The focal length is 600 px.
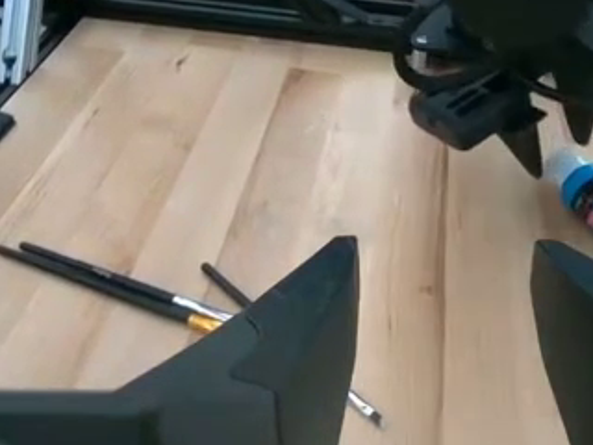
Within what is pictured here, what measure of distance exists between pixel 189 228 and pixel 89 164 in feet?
0.316

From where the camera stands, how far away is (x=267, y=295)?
8.3 cm

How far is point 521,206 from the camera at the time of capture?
39.7 centimetres

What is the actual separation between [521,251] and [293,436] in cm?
33.8

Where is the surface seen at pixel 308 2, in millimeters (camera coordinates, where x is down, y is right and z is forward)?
(-190, 12, 515)

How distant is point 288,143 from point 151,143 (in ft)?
0.317

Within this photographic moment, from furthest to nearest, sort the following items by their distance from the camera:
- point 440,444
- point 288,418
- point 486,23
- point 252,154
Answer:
point 252,154 → point 440,444 → point 486,23 → point 288,418

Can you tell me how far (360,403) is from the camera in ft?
1.005

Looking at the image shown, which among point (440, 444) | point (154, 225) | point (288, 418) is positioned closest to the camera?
point (288, 418)

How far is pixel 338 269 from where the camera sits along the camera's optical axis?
90 millimetres

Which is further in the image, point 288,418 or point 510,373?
point 510,373

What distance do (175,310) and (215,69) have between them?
0.792 ft

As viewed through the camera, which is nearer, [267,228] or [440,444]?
[440,444]

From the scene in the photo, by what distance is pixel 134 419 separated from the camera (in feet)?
0.122

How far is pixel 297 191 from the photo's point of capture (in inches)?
16.28

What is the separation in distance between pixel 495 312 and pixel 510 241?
0.057 meters

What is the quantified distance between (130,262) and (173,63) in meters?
0.211

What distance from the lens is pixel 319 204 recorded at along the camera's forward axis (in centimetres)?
40.5

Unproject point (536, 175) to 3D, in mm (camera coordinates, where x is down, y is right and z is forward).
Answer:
(-32, 165, 392)

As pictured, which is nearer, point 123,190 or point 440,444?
point 440,444

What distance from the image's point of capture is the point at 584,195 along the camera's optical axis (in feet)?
1.199

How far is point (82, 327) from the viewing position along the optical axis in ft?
1.143

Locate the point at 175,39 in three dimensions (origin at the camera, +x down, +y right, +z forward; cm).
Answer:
(-16.1, -10.4, 54.5)
